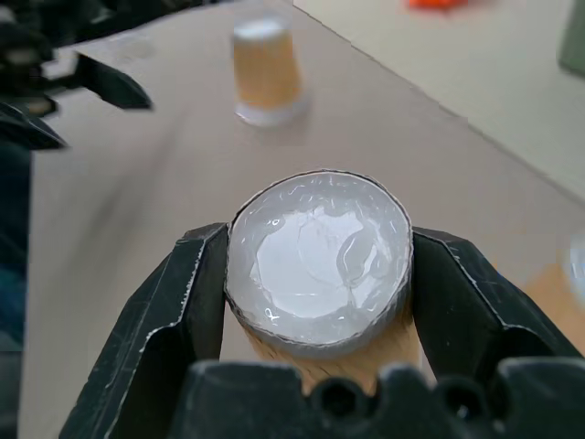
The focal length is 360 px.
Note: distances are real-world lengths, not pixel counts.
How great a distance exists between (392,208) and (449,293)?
29mm

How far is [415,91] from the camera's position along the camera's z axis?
0.39 m

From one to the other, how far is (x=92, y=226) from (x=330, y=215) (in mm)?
280

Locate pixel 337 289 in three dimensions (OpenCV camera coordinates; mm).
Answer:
(12, 17, 88)

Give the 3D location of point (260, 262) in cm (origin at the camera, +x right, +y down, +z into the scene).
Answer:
(-0.7, 1.2, 9.9)

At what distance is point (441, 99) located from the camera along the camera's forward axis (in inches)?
14.85

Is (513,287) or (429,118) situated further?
(429,118)

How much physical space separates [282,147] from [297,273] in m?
0.28

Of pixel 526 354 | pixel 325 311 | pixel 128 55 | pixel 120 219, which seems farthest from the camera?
pixel 128 55

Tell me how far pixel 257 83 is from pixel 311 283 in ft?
0.98

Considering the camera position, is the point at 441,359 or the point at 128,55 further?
the point at 128,55

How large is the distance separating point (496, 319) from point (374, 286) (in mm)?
30

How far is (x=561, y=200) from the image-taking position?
0.27 metres

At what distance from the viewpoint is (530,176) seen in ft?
0.96

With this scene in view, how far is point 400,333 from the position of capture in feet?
0.30

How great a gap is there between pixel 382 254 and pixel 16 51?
11.43 inches

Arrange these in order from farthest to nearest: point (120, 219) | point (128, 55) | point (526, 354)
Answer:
1. point (128, 55)
2. point (120, 219)
3. point (526, 354)

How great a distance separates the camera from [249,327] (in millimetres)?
90

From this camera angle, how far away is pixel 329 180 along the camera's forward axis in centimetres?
11.1

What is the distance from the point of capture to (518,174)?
297mm

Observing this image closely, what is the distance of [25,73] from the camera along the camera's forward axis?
250 mm

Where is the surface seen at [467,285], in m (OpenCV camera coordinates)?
(0.034, 0.013, 0.067)

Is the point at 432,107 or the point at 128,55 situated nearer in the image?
the point at 432,107
